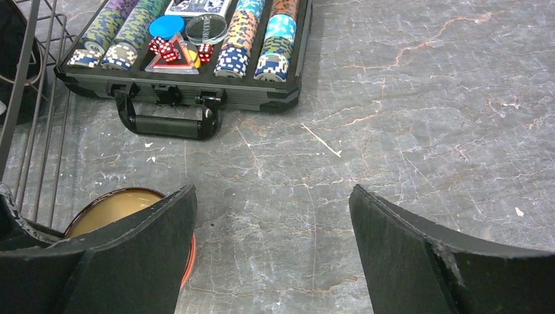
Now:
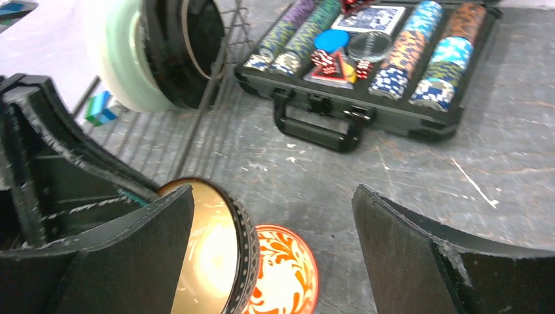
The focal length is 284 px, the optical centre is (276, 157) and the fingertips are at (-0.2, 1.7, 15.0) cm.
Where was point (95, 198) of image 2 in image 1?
out of view
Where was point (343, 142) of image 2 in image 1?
[201, 128]
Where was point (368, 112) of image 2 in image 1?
[217, 93]
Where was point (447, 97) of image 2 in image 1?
[283, 68]
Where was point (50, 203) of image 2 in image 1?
out of view
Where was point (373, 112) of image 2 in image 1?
[222, 93]
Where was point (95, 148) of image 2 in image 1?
out of view
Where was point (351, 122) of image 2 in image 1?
[206, 107]
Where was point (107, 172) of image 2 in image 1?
out of view
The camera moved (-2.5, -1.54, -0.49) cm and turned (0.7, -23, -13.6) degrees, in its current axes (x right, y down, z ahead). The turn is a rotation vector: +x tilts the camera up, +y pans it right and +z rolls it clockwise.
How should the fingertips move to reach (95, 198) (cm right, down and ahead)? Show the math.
Match in image 1: out of view, so can't triangulate
Estimated depth ≈ 19.3 cm
Right of the camera = (x − centre x) × depth / focal length = (95 − 276) × 19.3 / 284 = -12.3 cm
Down from the camera = (y − centre y) × depth / focal length = (198 − 157) × 19.3 / 284 = 2.8 cm
From the fingertips = (right, down, depth) − fingertips = (-12.3, 2.8, 19.3) − (-0.2, 1.7, 15.0) = (-12.1, 1.1, 4.3) cm
Between the fingers? no
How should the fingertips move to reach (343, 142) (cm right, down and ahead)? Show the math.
Match in image 1: (201, 128)
Lens distortion: small
With the camera's turn undone = (201, 128) rotated by (-0.7, 23, 13.6) degrees = (324, 129)
Shift in x = 324 − 343 = -19 px
Pixels from centre = 324 − 276 = 48 px
Depth = (focal length × move right − pixels from centre × move ahead) / shift = (284 × (-2.5) − 48 × (-0.49)) / (-19) = (-710 − (-23.52)) / (-19) = -686.48 / (-19) = 36.1 cm
Right of the camera = (x − centre x) × depth / focal length = (343 − 276) × 36.1 / 284 = 8.5 cm
Down from the camera = (y − centre y) × depth / focal length = (142 − 157) × 36.1 / 284 = -1.9 cm
From the fingertips = (right, down, depth) − fingertips = (8.5, -1.9, 36.1) − (-0.2, 1.7, 15.0) = (8.7, -3.6, 21.1) cm
Between the fingers? no
